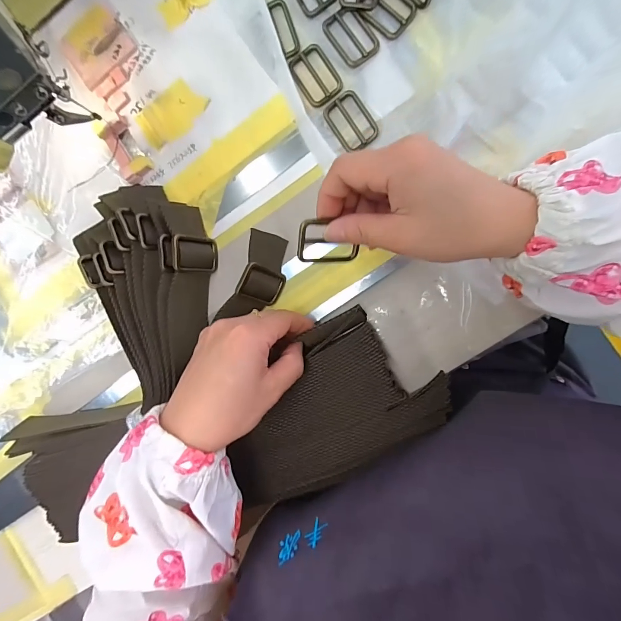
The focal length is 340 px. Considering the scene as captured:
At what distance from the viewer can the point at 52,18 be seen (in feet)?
0.984

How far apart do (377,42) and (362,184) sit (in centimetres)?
16.0

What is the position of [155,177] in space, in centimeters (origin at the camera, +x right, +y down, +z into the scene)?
(-13.6, -11.7, 30.1)

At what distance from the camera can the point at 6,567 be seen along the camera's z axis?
36.3 cm

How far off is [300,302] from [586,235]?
0.633 ft

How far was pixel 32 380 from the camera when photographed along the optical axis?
12.85 inches

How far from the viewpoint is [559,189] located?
0.537ft

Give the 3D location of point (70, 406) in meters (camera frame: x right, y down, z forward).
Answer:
(-0.227, 0.091, 0.325)

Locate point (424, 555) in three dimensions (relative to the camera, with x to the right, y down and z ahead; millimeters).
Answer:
(54, 115, 158)

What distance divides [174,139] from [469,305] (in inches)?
11.17

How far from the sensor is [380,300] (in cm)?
28.4

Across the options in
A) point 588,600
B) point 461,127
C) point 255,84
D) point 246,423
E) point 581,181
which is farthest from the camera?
point 255,84

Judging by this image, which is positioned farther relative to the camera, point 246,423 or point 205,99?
point 205,99

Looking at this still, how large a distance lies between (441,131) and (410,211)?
0.116 m

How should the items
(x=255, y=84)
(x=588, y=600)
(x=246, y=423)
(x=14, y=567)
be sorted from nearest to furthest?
(x=588, y=600) < (x=246, y=423) < (x=255, y=84) < (x=14, y=567)

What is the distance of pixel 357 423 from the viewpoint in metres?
0.260

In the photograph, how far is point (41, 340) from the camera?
1.057 ft

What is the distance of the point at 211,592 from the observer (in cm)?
23.8

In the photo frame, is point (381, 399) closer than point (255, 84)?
Yes

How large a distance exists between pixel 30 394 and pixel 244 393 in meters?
0.258

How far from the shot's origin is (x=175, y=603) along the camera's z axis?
0.208 m

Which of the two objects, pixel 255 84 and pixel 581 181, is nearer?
pixel 581 181

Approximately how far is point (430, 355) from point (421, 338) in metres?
0.015
